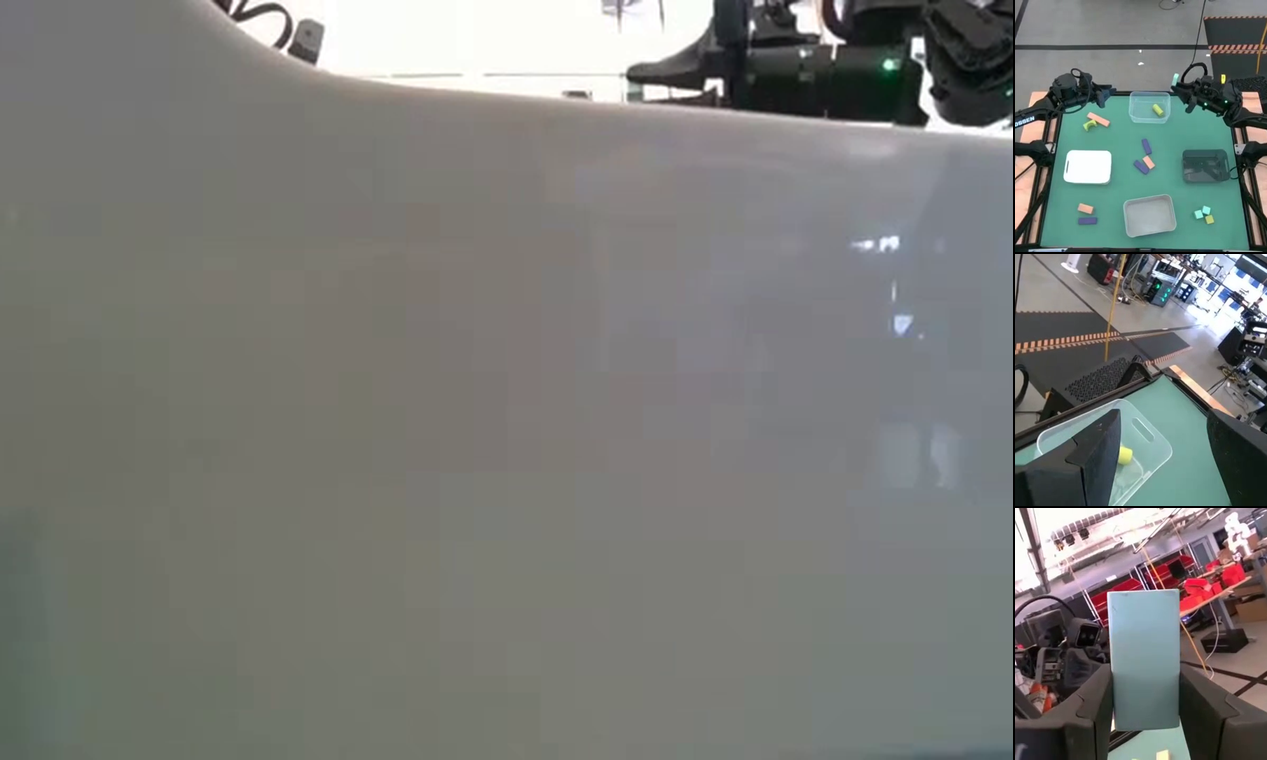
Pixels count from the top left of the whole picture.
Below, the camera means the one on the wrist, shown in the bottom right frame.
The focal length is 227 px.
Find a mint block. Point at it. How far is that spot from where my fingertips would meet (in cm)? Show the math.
Where the fingertips would meet: at (1141, 673), depth ≈ 10.9 cm
Mint block: at (1144, 659), depth ≈ 9.5 cm
Ahead = object depth − fingertip depth = 9.5 − 10.9 = -1.4 cm
Right of the fingertips ≈ 0.0 cm
Down from the fingertips ≈ -0.8 cm
Total distance = √(ahead² + right² + down²) = √((-1.4)² + 0.0² + (-0.8)²) = 1.6 cm
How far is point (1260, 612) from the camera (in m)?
3.086
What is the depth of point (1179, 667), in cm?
9.8
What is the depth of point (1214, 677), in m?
2.381
